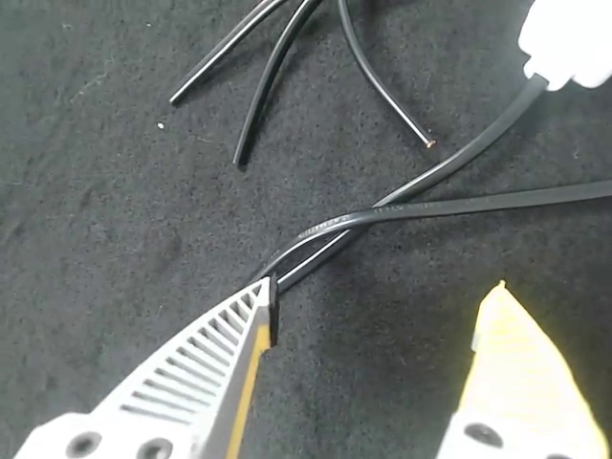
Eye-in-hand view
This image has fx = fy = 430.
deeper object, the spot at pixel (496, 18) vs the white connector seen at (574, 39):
The spot at pixel (496, 18).
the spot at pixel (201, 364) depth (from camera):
92 mm.
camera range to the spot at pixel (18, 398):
165 mm.
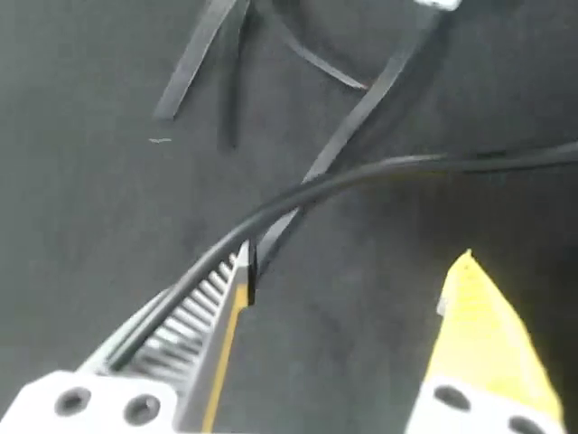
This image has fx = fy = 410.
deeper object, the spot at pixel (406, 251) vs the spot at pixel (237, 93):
The spot at pixel (237, 93).
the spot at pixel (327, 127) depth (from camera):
172 mm.
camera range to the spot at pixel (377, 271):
160 mm.
